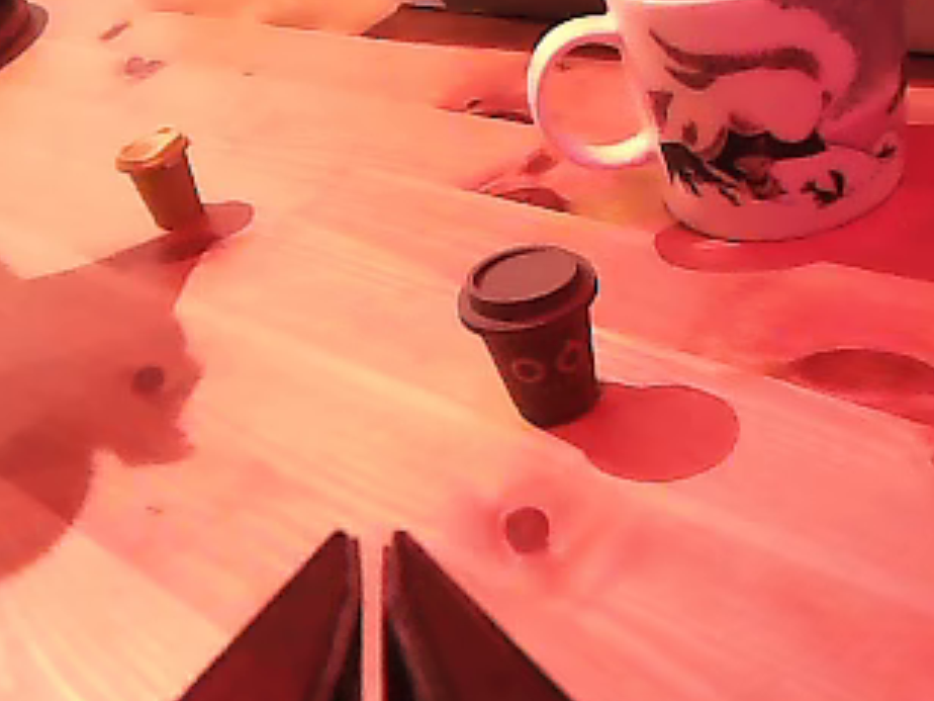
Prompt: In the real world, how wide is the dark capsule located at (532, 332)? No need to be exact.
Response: Approx. 3 cm.

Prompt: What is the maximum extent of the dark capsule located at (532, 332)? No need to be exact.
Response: Approx. 5 cm.

